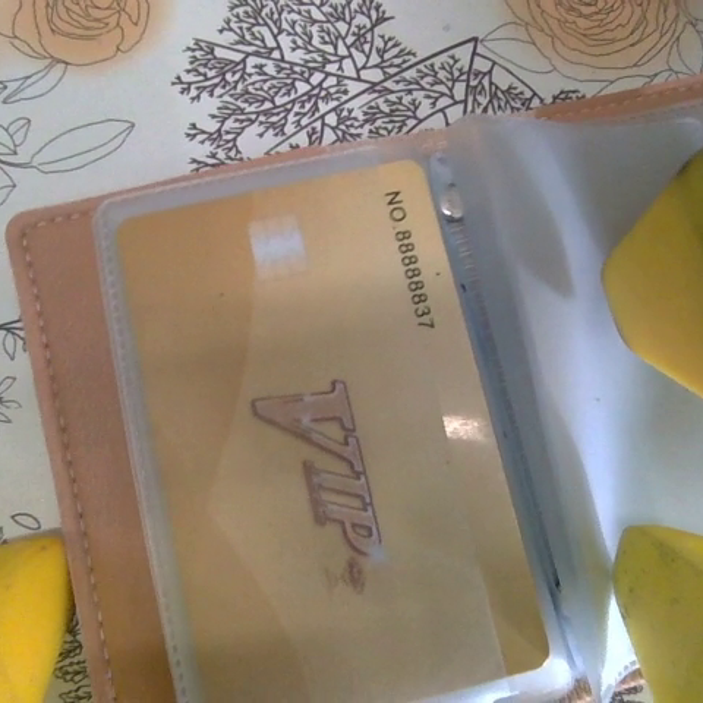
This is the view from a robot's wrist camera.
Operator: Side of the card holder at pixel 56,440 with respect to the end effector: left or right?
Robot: Left
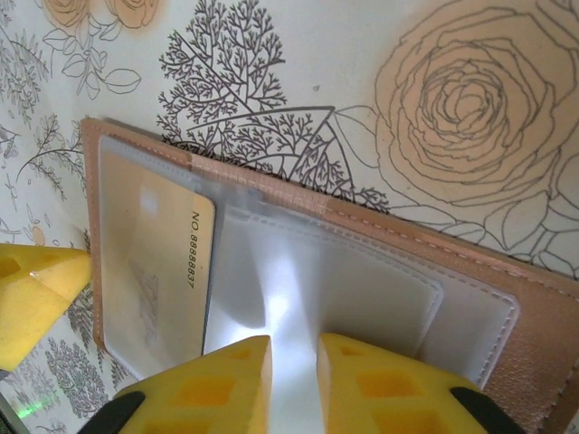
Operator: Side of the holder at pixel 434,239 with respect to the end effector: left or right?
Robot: Right
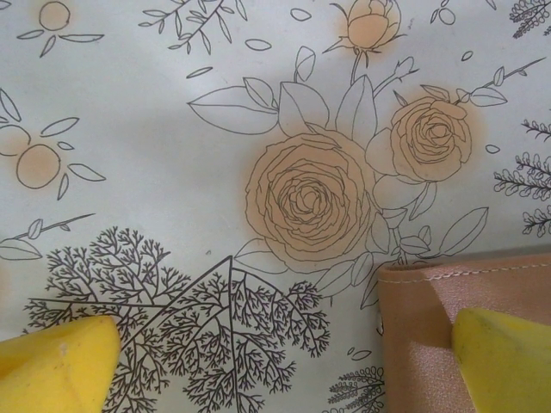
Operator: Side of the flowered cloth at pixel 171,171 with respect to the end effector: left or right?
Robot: Left
